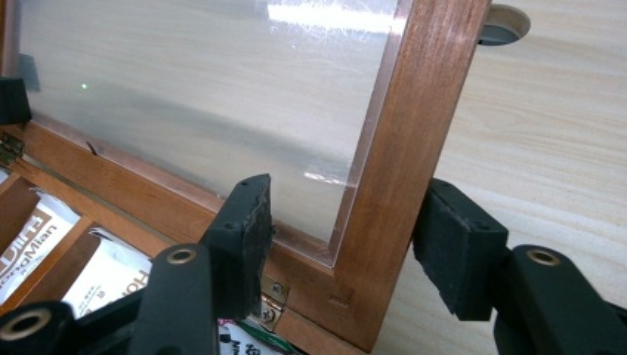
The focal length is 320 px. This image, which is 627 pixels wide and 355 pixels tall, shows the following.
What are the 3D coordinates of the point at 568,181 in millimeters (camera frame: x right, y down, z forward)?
(130, 2, 162)

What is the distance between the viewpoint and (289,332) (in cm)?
8.3

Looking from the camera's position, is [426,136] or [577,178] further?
[577,178]

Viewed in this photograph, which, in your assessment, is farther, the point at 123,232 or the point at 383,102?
the point at 123,232

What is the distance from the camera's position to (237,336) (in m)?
0.087

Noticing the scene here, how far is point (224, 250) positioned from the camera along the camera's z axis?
2.77 inches

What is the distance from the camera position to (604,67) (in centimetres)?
19.4

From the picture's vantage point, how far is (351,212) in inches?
3.52

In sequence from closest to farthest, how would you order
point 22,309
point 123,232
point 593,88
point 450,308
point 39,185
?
point 22,309
point 450,308
point 123,232
point 39,185
point 593,88

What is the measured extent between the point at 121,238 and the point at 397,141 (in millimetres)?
118

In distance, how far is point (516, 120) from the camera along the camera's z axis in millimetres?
187

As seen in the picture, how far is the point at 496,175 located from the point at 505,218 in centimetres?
2.5

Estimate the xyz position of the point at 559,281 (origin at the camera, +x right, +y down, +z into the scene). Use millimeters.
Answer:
(45, 19, 59)

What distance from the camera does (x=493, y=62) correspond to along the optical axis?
8.38 inches

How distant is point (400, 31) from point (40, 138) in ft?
0.682

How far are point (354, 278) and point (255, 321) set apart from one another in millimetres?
29

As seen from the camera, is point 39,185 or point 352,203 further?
point 39,185

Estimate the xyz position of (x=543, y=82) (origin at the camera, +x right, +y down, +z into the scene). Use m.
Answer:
(0.143, -0.059, 0.197)

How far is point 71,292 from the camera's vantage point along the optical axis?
13.3 cm

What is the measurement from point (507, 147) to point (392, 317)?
0.114m

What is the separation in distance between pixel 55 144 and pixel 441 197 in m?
0.204

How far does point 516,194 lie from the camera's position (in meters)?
0.164

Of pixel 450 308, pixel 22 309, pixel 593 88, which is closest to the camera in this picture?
pixel 22 309
